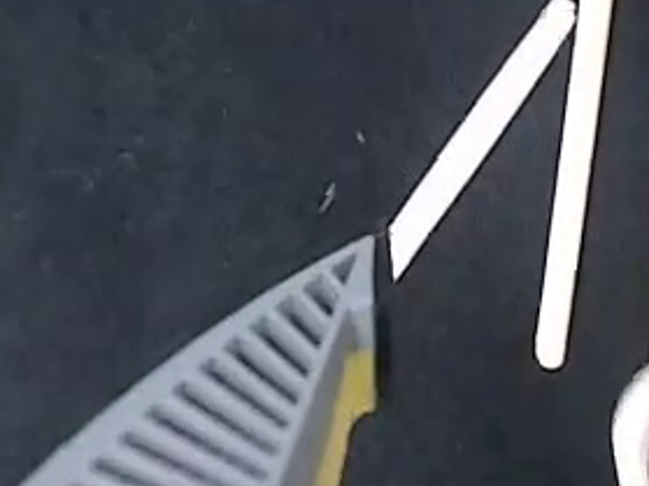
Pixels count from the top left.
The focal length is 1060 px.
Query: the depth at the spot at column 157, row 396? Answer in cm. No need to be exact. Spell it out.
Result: Ten centimetres.
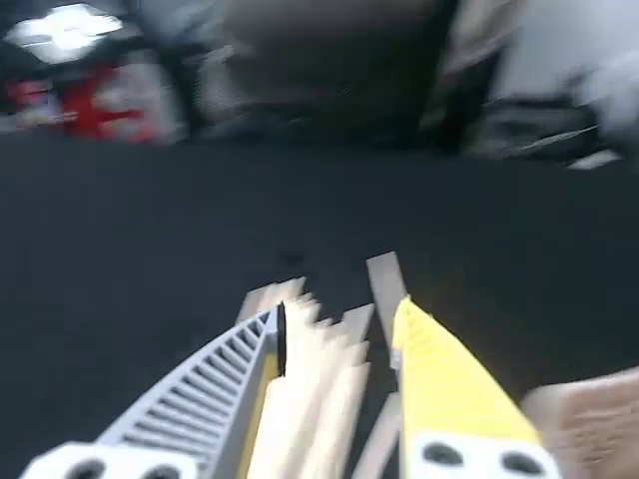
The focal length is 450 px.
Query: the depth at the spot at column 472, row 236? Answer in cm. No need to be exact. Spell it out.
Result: Thirty-nine centimetres.
